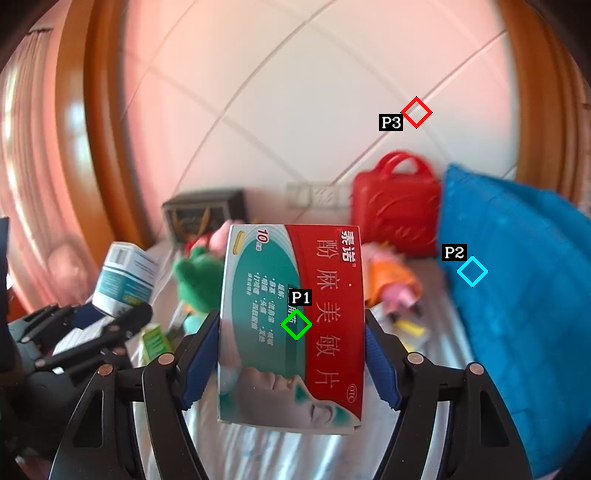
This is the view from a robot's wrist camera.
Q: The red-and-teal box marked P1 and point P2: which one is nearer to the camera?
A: red-and-teal box marked P1
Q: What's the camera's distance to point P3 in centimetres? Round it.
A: 50
